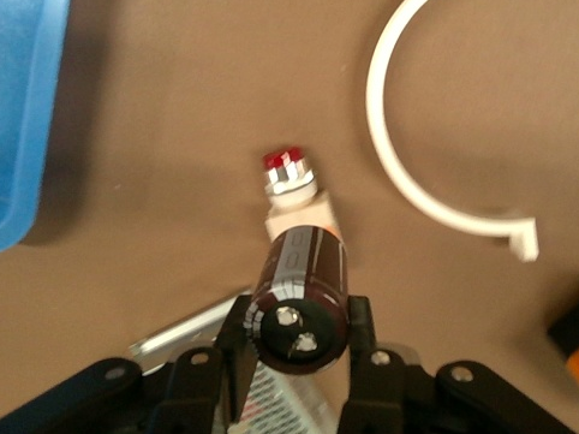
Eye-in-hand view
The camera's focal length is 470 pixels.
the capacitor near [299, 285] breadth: 2.7 cm
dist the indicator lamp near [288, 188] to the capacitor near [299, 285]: 14.6 cm
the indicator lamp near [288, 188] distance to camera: 27.1 cm
